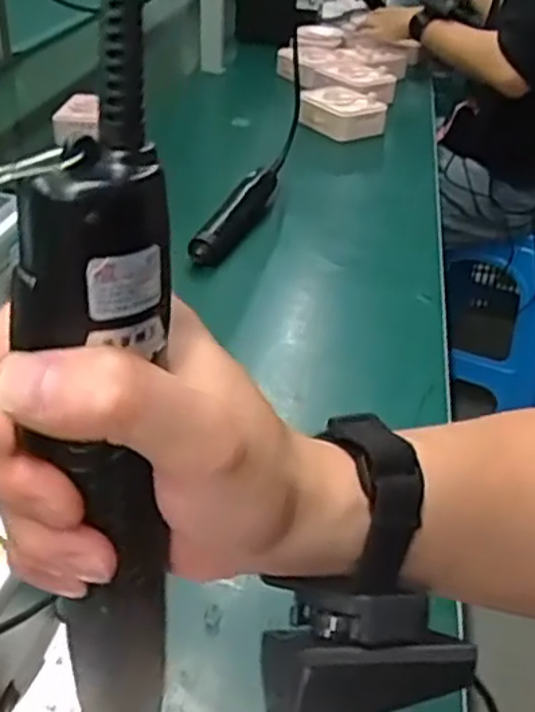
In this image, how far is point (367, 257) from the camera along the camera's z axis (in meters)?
0.87

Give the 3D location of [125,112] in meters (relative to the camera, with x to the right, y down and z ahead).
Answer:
(-0.035, -0.060, 0.184)

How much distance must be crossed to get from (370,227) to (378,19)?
706mm

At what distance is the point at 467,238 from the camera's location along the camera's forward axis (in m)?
1.56

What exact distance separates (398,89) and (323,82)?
0.580 ft

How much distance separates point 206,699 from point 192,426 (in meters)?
0.29

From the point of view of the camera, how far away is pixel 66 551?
22.1cm

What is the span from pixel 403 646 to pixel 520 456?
92 millimetres

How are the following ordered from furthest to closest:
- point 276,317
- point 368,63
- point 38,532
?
1. point 368,63
2. point 276,317
3. point 38,532

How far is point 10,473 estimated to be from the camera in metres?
0.21

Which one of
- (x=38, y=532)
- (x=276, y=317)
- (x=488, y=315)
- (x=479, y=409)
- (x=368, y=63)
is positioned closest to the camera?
(x=38, y=532)

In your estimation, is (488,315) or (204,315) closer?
(204,315)

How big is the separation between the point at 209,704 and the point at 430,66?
4.267 feet

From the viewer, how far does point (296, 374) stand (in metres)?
0.67

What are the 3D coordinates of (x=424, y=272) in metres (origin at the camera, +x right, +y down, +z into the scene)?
(0.169, -0.091, 0.829)

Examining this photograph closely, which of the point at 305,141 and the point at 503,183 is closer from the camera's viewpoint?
the point at 305,141

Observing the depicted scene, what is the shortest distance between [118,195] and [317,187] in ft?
2.75

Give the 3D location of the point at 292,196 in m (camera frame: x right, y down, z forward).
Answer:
(0.032, -0.203, 0.969)

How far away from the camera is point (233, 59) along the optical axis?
1684 millimetres

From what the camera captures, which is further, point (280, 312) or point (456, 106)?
point (456, 106)

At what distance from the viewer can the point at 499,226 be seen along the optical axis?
1.51 meters

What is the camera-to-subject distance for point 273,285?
797 mm

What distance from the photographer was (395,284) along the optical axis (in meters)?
0.81
